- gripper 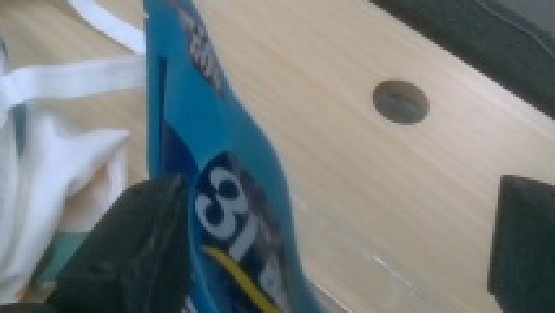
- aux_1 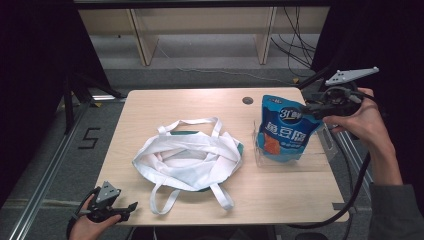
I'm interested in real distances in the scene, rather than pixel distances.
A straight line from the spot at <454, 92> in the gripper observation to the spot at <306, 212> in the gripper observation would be 187 mm long.
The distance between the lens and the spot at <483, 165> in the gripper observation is 453 mm.
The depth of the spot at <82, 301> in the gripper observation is 67 mm.
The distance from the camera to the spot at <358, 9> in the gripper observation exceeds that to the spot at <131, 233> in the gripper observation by 468 mm.
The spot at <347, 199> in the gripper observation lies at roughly 422 mm from the camera.
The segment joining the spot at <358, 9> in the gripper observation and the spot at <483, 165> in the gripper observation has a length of 197 mm.
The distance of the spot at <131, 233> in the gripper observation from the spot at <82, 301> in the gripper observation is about 14 mm.
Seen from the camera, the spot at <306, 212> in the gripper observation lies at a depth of 411 mm.
